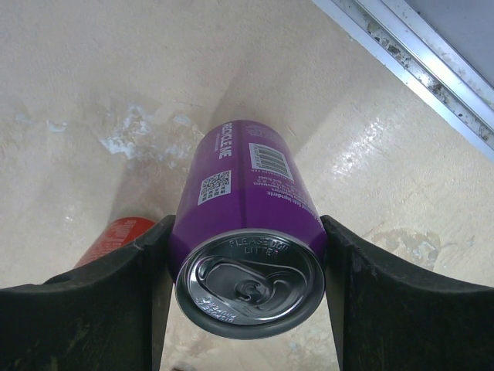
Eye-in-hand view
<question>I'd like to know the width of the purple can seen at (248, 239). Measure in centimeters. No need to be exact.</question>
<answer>Looks like 6 centimeters.</answer>
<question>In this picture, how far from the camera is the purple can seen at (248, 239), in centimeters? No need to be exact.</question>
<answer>Looks like 10 centimeters.</answer>
